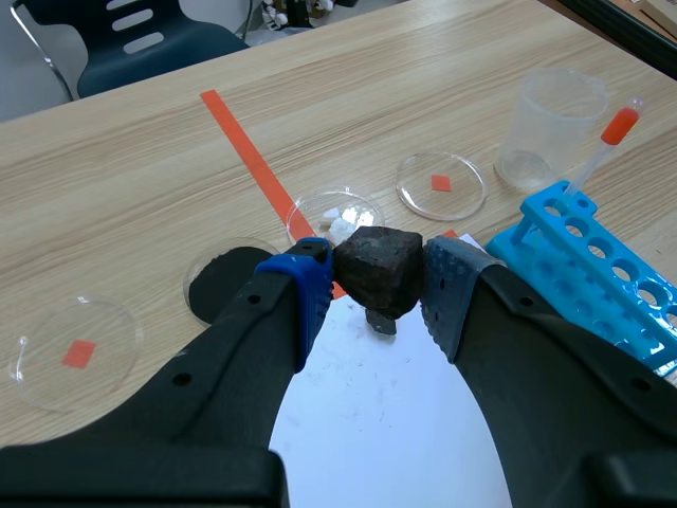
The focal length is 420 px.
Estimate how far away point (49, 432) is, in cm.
28.8
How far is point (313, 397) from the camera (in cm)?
30.6
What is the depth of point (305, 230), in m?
0.391
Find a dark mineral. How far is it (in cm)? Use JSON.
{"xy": [380, 266], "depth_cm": 13.3}
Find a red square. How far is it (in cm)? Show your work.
Pixel: (74, 350)
Endpoints: (72, 366), (86, 340)
Apparent size = sqrt((86 - 72)^2 + (366 - 340)^2) = 30 px
Actual size ≈ 2.1 cm
Distance from the camera = focal length * actual size / apparent size = 420 * 2.1 / 30 = 29.4 cm
